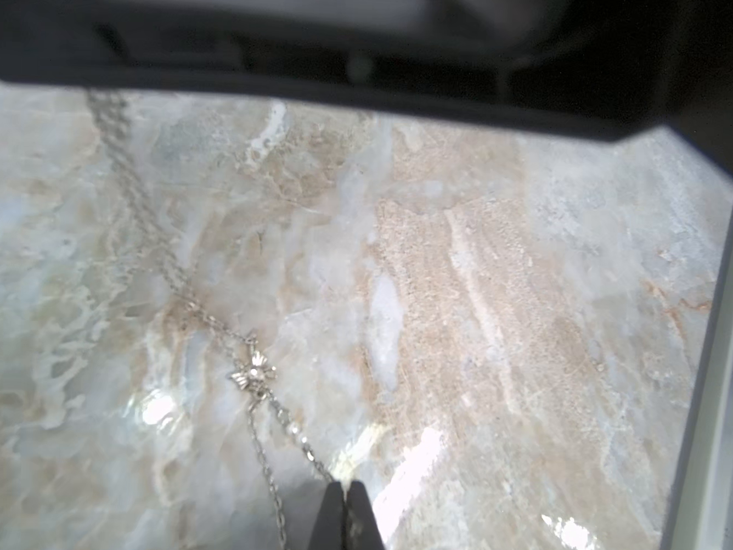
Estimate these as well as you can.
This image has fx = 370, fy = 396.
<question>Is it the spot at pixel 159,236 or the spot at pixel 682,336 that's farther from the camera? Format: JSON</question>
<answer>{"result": "spot at pixel 682,336"}</answer>
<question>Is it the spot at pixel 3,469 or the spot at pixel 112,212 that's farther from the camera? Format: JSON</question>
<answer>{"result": "spot at pixel 112,212"}</answer>
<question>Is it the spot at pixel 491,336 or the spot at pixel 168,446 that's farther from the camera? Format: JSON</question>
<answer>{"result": "spot at pixel 491,336"}</answer>
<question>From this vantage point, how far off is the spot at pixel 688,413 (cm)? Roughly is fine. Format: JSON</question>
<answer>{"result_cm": 17}</answer>
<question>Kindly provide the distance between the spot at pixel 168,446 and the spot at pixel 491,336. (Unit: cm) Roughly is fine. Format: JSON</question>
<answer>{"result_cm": 11}</answer>
